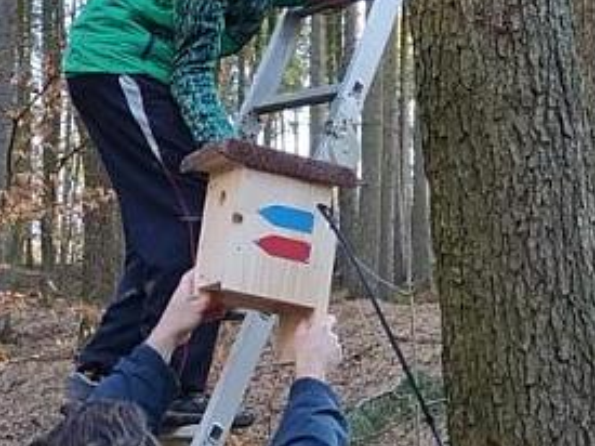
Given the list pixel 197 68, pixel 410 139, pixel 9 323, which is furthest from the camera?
pixel 410 139

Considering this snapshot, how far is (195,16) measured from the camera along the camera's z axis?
11.2ft

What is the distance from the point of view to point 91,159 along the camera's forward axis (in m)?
12.5

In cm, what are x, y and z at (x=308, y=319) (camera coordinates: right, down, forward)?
(3, 22, 285)

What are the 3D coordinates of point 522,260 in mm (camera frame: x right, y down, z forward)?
(579, 98, 3151)

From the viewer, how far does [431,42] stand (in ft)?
10.8

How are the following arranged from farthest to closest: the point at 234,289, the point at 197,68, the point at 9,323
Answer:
the point at 9,323 > the point at 197,68 > the point at 234,289

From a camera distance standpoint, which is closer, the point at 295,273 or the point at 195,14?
the point at 295,273

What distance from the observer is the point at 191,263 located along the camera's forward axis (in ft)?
11.4

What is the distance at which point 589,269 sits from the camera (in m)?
3.20

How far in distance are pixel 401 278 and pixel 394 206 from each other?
7.68 ft

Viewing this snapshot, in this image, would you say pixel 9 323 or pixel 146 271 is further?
pixel 9 323

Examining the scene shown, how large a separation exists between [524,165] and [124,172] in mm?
1173

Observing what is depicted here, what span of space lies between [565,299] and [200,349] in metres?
1.05

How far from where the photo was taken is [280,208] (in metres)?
2.86

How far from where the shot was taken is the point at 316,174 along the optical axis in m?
2.91

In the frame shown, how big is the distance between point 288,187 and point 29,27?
21.4 metres

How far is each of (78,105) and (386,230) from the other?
14.7 metres

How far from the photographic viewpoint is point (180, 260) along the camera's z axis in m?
3.49

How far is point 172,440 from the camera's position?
11.1 ft

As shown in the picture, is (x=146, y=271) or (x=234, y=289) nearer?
(x=234, y=289)

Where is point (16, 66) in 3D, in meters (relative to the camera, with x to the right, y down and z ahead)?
(-3.18, -1.80, 14.74)

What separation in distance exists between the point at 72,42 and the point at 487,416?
1.62 metres
